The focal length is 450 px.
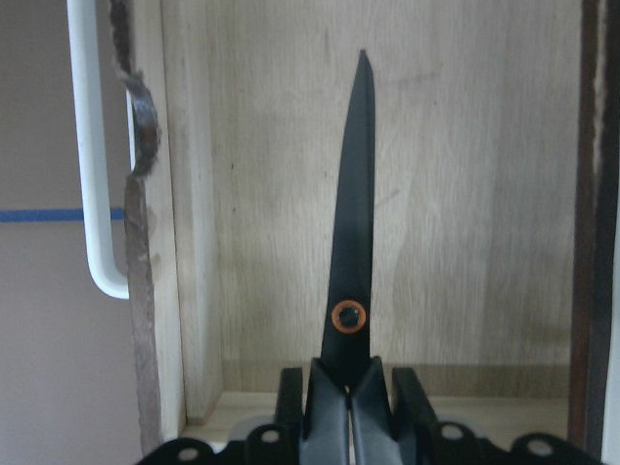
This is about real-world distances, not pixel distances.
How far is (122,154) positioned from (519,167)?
0.290m

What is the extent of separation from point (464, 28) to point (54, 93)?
1.002ft

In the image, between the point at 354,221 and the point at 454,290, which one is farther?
the point at 454,290

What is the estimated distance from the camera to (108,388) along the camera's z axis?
15.48 inches

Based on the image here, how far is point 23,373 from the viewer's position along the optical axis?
389 mm

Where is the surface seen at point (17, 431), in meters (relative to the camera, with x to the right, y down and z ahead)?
(-0.257, 0.175, 0.397)

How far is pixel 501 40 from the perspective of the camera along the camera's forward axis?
0.234 meters

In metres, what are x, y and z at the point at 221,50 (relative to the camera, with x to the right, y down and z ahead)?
(-0.048, -0.099, 0.246)

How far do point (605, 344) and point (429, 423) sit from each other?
103 mm

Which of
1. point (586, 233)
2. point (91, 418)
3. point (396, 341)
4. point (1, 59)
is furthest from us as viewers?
point (91, 418)

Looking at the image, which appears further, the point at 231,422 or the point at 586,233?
the point at 231,422

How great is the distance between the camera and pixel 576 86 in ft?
0.774

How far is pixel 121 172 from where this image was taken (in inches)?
14.37

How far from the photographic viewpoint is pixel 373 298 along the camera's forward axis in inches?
10.26

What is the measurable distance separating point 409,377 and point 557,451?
0.171ft

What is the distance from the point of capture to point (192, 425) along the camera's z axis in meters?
0.238

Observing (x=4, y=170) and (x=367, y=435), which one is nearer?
(x=367, y=435)

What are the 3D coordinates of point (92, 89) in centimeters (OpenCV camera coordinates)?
(-10.8, -7.1, 22.4)

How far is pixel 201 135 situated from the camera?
238mm

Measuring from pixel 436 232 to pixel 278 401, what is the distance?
0.151 metres

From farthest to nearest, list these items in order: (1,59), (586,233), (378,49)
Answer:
(1,59), (378,49), (586,233)

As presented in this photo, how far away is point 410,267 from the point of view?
0.256 m

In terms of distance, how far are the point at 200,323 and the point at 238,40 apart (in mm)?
153
